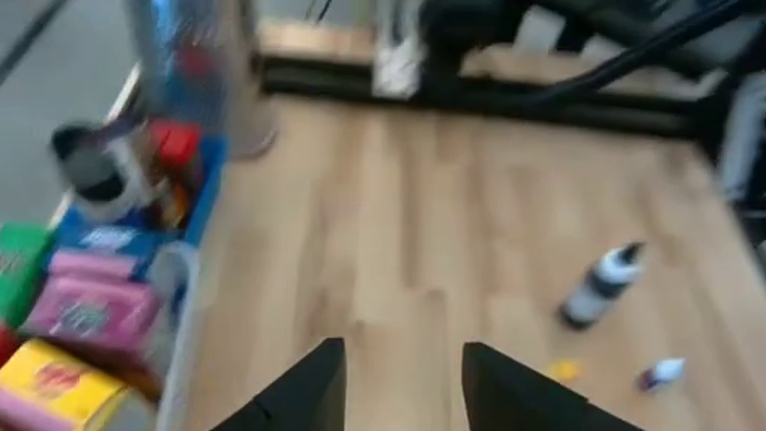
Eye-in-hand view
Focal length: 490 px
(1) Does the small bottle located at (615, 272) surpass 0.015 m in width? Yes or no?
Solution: Yes
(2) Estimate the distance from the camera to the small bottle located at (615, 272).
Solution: 0.403 m
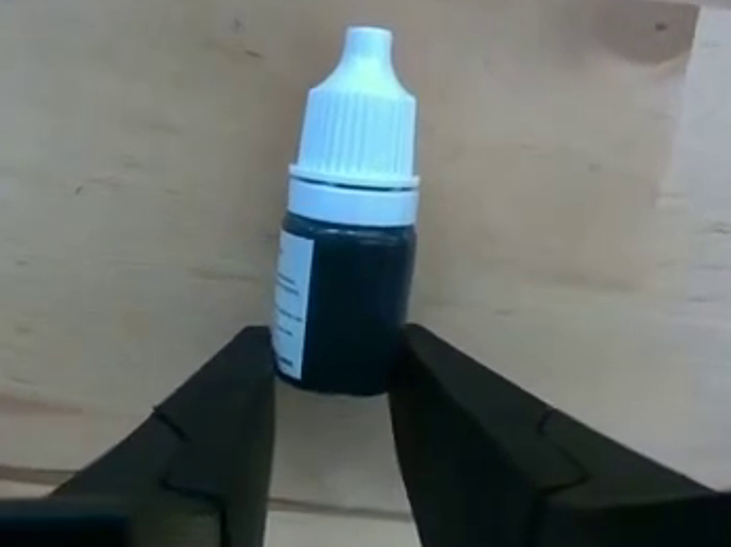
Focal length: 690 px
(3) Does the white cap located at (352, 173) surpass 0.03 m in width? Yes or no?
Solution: No
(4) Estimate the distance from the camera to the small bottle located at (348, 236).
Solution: 0.085 m
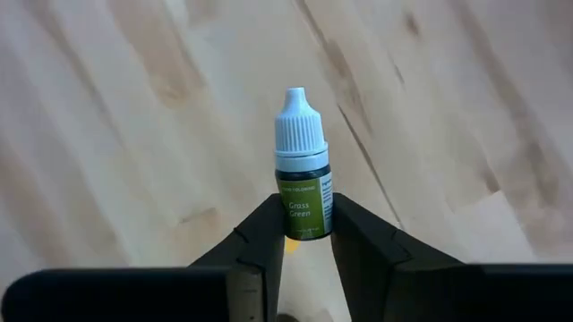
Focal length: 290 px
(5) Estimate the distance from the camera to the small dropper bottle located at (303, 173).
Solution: 0.090 m
